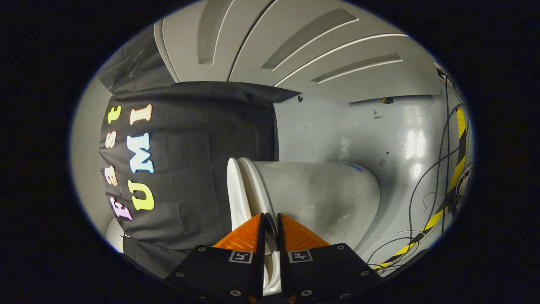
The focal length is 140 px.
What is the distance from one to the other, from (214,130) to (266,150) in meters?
0.437

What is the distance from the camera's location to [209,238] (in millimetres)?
927

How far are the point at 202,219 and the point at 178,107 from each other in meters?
0.972

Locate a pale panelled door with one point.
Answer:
(295, 42)

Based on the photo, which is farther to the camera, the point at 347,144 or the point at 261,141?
the point at 261,141

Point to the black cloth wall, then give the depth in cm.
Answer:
(190, 169), 82.2 cm

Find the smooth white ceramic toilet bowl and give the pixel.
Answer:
(320, 198)

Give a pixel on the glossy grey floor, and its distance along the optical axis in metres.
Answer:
[359, 135], 0.374 metres

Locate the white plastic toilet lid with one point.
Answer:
(234, 190)

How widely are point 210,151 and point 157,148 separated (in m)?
0.400

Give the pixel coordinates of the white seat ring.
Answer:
(253, 185)

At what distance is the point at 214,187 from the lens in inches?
36.15

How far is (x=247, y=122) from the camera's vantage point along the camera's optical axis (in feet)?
3.240

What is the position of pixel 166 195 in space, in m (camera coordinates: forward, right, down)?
(0.742, -0.778, 0.312)

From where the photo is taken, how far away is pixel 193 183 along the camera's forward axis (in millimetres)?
843

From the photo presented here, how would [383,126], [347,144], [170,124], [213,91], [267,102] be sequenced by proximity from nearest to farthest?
[383,126]
[347,144]
[170,124]
[213,91]
[267,102]

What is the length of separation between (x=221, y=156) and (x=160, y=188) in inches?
21.72

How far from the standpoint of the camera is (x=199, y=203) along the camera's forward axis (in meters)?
0.873

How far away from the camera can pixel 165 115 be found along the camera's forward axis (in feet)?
2.213

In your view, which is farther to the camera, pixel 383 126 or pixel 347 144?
pixel 347 144

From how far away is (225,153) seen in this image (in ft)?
3.068

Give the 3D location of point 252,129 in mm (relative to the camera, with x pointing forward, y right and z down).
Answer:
(1013, -163, -243)

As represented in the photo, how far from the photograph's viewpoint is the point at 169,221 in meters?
0.751
